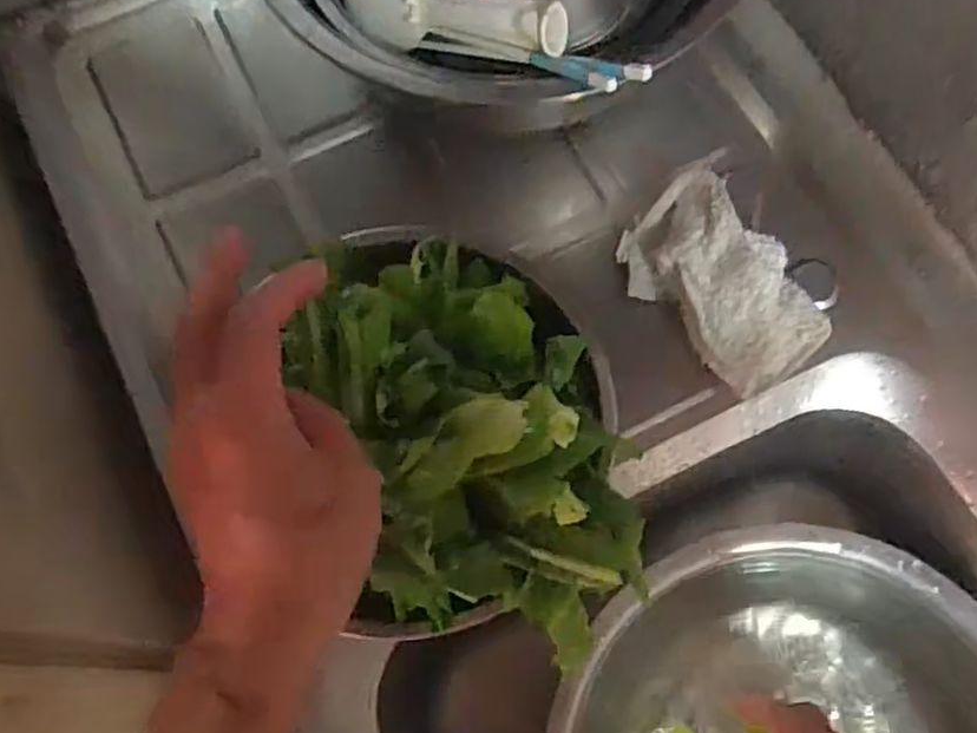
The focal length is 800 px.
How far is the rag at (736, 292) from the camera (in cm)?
51.2
